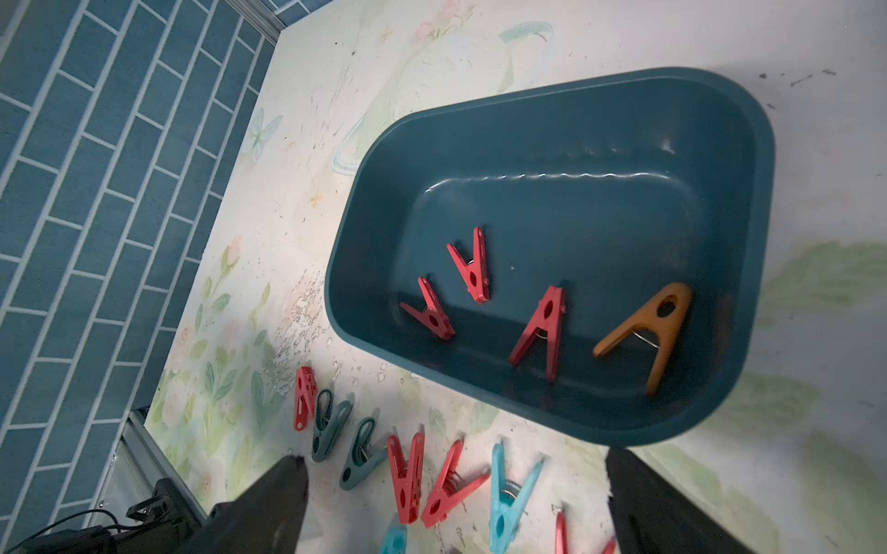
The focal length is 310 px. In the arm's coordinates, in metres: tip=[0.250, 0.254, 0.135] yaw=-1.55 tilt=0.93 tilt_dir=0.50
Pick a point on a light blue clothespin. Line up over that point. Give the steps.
Light blue clothespin: at (506, 502)
Spot straight below the gripper: (552, 432)
Offset right in the picture ≈ -0.030 m
Offset up in the picture ≈ -0.038 m
Picture right, in the arm's axes = (cos(yaw), sin(yaw)) = (cos(-1.55), sin(-1.55)) = (0.021, -1.000)
Picture up, in the arm's axes = (-sin(yaw), cos(yaw)) = (1.000, 0.021)
Move = offset right × picture right + offset up × picture up = -0.030 × (0.021, -1.000) + (-0.038) × (1.000, 0.021) = (-0.039, 0.029) m
Goal = tip + move = (0.250, 0.254) + (-0.039, 0.029) = (0.211, 0.283) m
Distance to move = √((-0.039)² + 0.029²) = 0.049 m
Lined up before the move (within 0.02 m)? 0.049 ≥ 0.02, so no
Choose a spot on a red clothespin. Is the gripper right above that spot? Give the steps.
Red clothespin: at (445, 497)
Spot straight below the gripper: (552, 432)
Offset right in the picture ≈ -0.072 m
Offset up in the picture ≈ -0.041 m
Picture right, in the arm's axes = (cos(yaw), sin(yaw)) = (cos(-1.55), sin(-1.55)) = (0.021, -1.000)
Picture up, in the arm's axes = (-sin(yaw), cos(yaw)) = (1.000, 0.021)
Move = offset right × picture right + offset up × picture up = -0.072 × (0.021, -1.000) + (-0.041) × (1.000, 0.021) = (-0.043, 0.071) m
Goal = tip + move = (0.250, 0.254) + (-0.043, 0.071) = (0.207, 0.325) m
Distance to move = √((-0.043)² + 0.071²) = 0.083 m
Lined up (within 0.02 m)? 0.083 ≥ 0.02, so no
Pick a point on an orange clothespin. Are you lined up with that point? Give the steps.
Orange clothespin: at (660, 314)
Spot straight below the gripper: (552, 432)
Offset right in the picture ≈ 0.067 m
Offset up in the picture ≈ 0.061 m
Picture right, in the arm's axes = (cos(yaw), sin(yaw)) = (cos(-1.55), sin(-1.55)) = (0.021, -1.000)
Picture up, in the arm's axes = (-sin(yaw), cos(yaw)) = (1.000, 0.021)
Move = offset right × picture right + offset up × picture up = 0.067 × (0.021, -1.000) + 0.061 × (1.000, 0.021) = (0.062, -0.066) m
Goal = tip + move = (0.250, 0.254) + (0.062, -0.066) = (0.312, 0.188) m
Distance to move = √(0.062² + (-0.066)²) = 0.091 m
Lined up (within 0.02 m)? 0.091 ≥ 0.02, so no
